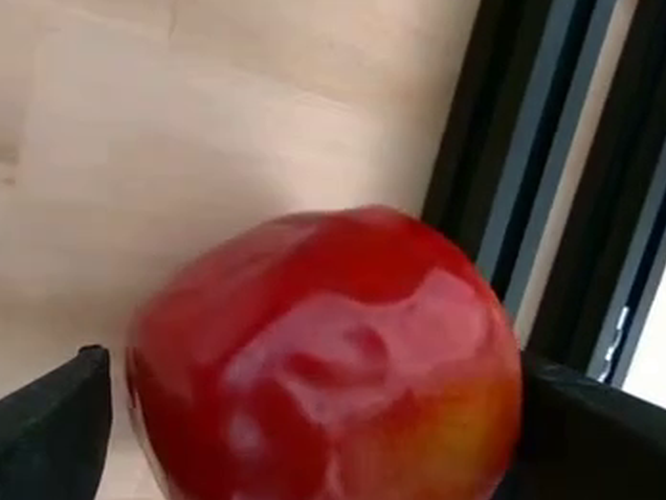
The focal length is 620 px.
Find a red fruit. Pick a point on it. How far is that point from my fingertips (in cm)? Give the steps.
Where the fingertips would meet: pixel (316, 371), depth ≈ 10.9 cm
Red fruit: pixel (326, 357), depth ≈ 8.2 cm
Forward = object depth - fingertip depth = 8.2 - 10.9 = -2.7 cm
Right of the fingertips ≈ -0.1 cm
Down from the fingertips ≈ -0.7 cm
Distance = √(forward² + right² + down²) = √((-2.7)² + (-0.1)² + (-0.7)²) = 2.8 cm
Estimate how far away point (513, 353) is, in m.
0.093
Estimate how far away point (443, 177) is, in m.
0.141
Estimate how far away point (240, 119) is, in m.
0.119
